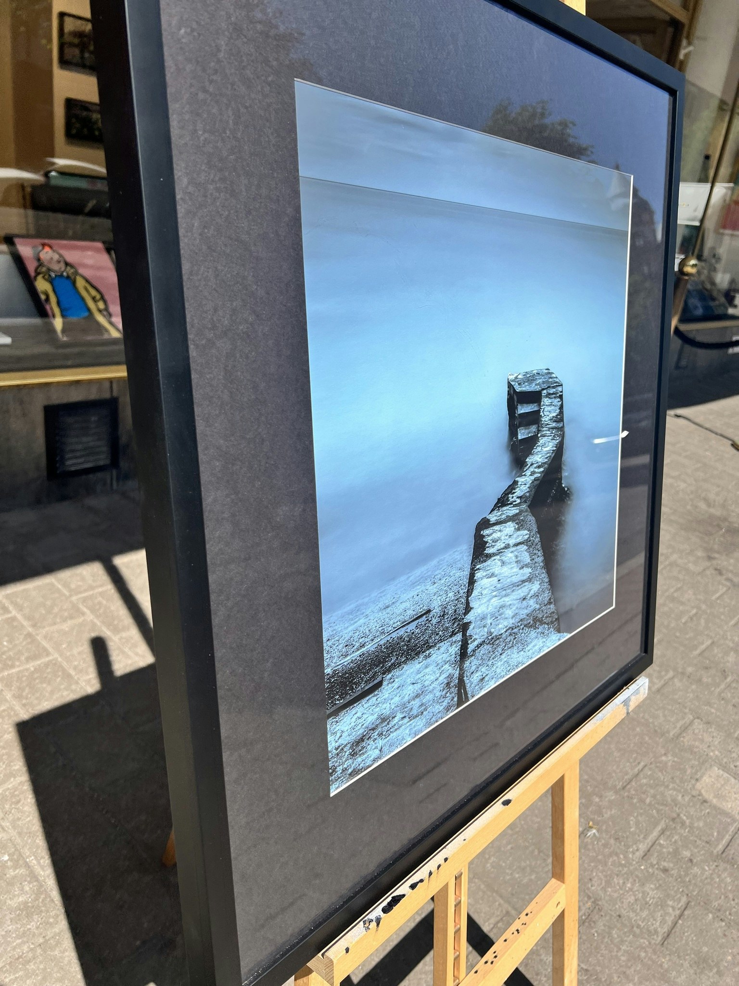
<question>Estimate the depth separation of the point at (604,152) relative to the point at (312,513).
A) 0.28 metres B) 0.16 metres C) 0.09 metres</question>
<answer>B</answer>
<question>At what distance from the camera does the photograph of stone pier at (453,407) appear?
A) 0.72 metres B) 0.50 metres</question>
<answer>A</answer>
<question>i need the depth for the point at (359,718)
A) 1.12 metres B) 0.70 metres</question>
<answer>B</answer>
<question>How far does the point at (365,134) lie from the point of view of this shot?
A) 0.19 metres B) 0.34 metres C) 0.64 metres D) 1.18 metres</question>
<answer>C</answer>
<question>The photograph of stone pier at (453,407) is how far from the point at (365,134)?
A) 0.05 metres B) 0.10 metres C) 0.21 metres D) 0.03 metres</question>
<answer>C</answer>
